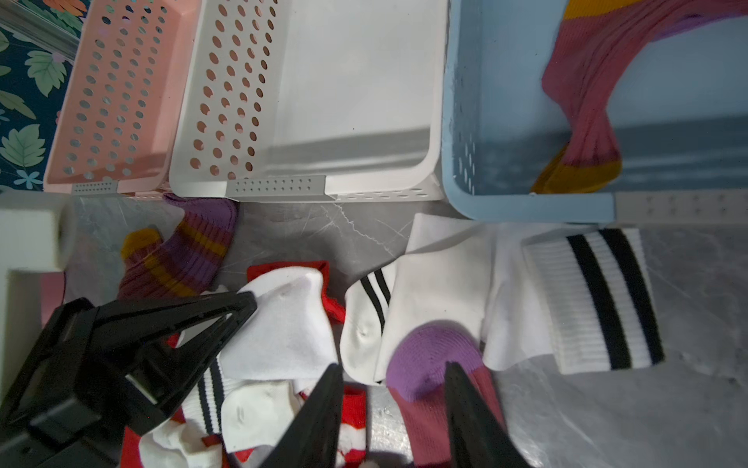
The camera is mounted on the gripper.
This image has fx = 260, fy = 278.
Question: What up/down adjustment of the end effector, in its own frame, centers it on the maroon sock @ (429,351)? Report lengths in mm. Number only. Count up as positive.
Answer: -58

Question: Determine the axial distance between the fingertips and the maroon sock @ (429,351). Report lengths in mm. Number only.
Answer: 58

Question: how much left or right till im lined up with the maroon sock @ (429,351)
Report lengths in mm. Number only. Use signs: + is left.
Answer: -28

